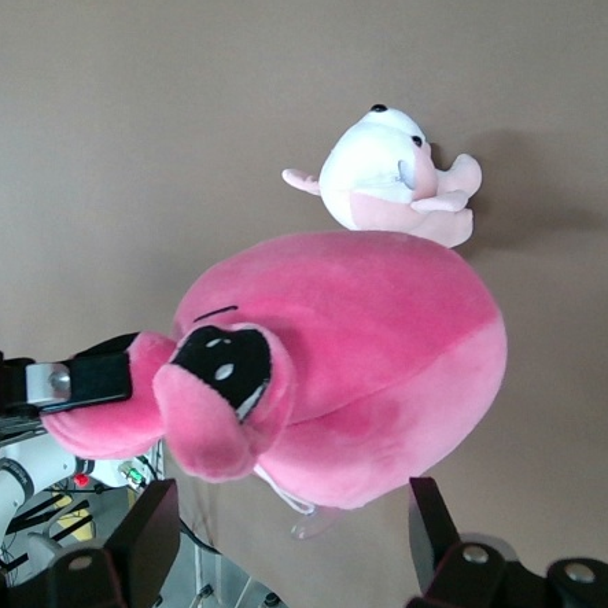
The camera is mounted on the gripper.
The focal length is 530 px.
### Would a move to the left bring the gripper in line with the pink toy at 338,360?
no

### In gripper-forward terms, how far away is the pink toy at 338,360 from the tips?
1.5 in

